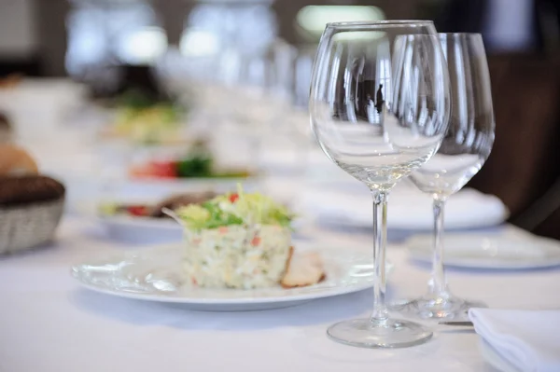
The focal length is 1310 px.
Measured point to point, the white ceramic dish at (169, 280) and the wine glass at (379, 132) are 24.8 cm apart.
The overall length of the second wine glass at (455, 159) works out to 22.3 cm.
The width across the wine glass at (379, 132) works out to 8.8 cm.
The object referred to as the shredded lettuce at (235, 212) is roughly 8.7 cm long.
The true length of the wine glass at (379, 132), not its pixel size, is 22.0 cm.
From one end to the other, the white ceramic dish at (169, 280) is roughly 24.9 cm.
